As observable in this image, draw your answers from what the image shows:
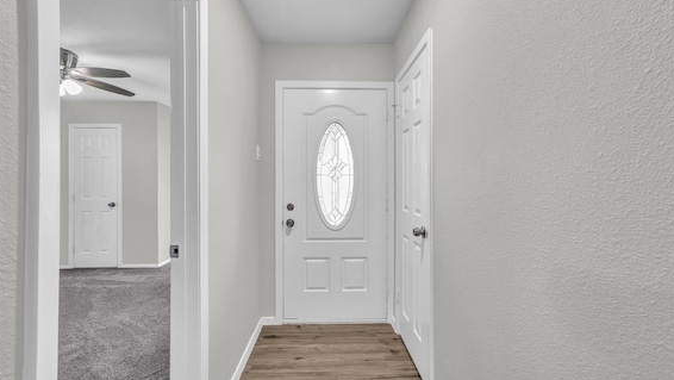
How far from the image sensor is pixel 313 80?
9.74 feet

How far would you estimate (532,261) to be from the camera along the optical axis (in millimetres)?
1004

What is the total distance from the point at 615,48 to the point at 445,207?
1.09 meters

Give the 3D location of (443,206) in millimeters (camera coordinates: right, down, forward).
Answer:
(524, 82, 1778)

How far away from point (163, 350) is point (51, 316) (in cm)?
210

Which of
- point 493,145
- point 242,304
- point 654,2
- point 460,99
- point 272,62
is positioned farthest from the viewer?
point 272,62

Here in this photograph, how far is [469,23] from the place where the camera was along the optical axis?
1.42 m

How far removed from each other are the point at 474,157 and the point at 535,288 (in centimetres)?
57

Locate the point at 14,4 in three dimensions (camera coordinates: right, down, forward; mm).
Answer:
(-570, -329, 633)

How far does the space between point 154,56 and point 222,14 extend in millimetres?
1878

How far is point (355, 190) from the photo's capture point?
3.01 metres

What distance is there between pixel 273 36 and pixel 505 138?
7.37 feet

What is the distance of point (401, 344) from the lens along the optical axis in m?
2.62

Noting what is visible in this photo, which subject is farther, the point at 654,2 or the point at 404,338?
the point at 404,338

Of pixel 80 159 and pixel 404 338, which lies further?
pixel 80 159

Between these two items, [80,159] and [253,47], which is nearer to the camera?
[253,47]

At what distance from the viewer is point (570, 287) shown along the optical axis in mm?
851

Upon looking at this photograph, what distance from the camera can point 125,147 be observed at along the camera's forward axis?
508cm

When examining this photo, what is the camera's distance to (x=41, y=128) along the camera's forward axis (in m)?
0.67

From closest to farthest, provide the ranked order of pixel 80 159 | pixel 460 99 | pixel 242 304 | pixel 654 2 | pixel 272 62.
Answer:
pixel 654 2
pixel 460 99
pixel 242 304
pixel 272 62
pixel 80 159

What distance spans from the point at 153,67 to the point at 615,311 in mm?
4093

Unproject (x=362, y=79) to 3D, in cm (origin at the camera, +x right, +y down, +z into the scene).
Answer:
(21, -92, 298)

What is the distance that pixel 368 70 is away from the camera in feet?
9.82
